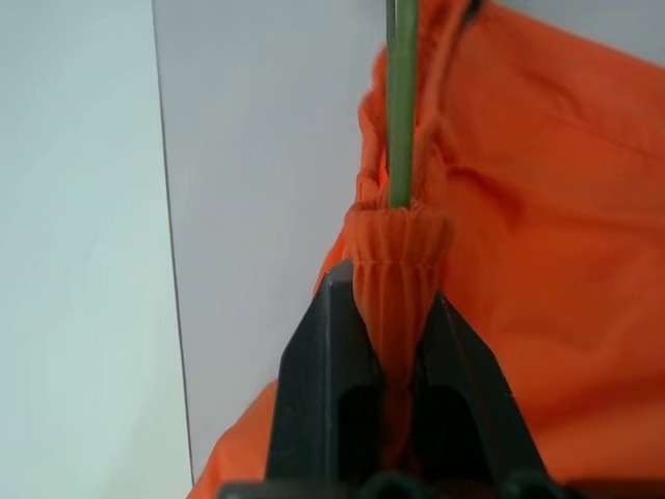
[request] What's the 3D distance the surface at (612, 119) to the surface at (387, 314), in cm? Don't use digits.
[reply] nineteen centimetres
[request] Which is the closer of the two, the surface at (612, 119) or the surface at (392, 349)?
[reply] the surface at (392, 349)
[request] So how far is the surface at (627, 469) from the surface at (555, 36), in cm? Don't use digits.
[reply] twenty centimetres
[request] Along the viewing direction, how far away is the surface at (627, 469), in cm? Don't use digits.
[reply] seventeen centimetres
[request] Say the depth of the surface at (566, 192). Measure in cm. Don't use digits.
[reply] eighteen centimetres
[request] So how far away from us is the surface at (604, 190) in this picture, in cm? Don't use digits.
[reply] nineteen centimetres
